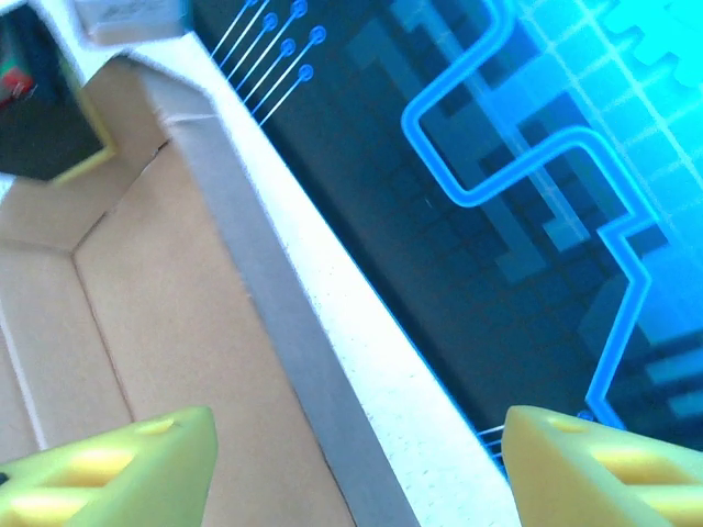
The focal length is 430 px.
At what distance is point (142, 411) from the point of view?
27.7 cm

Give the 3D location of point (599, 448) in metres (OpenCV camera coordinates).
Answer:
(0.041, 0.030, 0.070)

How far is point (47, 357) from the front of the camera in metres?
0.262

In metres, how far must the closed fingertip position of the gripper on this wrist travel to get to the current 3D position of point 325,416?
0.098

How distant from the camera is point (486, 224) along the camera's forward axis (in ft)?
1.547

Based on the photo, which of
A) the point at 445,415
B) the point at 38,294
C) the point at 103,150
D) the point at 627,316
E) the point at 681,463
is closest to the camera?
the point at 681,463

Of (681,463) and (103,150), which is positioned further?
(103,150)

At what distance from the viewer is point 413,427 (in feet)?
1.562

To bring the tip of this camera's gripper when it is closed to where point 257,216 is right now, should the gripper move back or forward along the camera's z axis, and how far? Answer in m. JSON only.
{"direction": "forward", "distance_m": 0.114}

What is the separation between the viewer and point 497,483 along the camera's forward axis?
533mm

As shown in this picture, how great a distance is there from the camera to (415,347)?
55.7 cm

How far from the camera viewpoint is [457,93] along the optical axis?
0.438 m

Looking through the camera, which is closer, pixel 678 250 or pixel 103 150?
pixel 103 150

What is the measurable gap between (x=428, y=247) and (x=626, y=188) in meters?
0.207

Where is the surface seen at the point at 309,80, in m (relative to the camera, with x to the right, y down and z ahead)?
(-0.052, -0.222, 0.508)

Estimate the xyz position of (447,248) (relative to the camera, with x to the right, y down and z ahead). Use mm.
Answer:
(110, -22, 502)

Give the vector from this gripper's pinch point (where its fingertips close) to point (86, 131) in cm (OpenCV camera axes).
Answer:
(-12.6, -9.8, 10.5)

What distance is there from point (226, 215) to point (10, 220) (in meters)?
0.171

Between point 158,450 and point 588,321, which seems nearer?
point 158,450

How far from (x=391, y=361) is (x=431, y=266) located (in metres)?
0.123

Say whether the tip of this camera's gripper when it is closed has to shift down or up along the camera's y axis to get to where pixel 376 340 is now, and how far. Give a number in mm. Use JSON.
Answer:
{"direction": "down", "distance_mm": 50}

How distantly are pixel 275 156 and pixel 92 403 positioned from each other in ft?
1.154

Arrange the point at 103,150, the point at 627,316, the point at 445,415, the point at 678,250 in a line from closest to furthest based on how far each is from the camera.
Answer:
the point at 103,150 < the point at 678,250 < the point at 627,316 < the point at 445,415

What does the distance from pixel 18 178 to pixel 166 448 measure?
19.8cm

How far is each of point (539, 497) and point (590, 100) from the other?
0.411m

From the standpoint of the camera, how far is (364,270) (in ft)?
1.855

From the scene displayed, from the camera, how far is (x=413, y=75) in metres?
0.452
